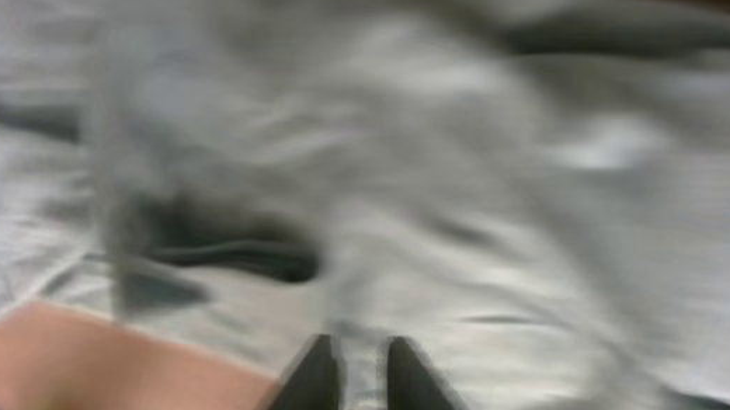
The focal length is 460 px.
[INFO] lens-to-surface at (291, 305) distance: 20.2cm
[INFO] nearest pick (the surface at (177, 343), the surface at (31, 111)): the surface at (31, 111)
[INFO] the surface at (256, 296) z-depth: 20.6cm
